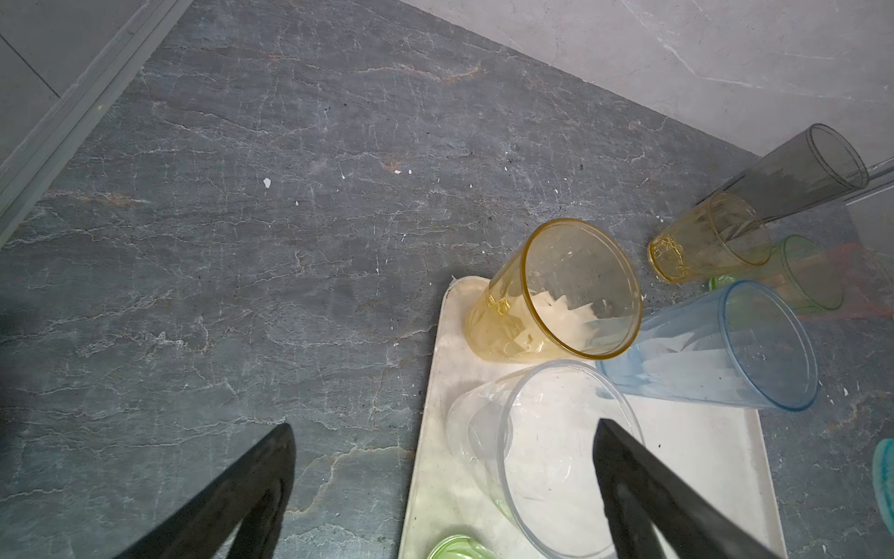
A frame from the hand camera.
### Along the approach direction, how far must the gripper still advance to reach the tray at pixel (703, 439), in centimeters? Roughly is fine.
16 cm

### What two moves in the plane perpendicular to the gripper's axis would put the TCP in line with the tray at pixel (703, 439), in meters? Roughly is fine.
Right by 0.28 m; down by 0.22 m

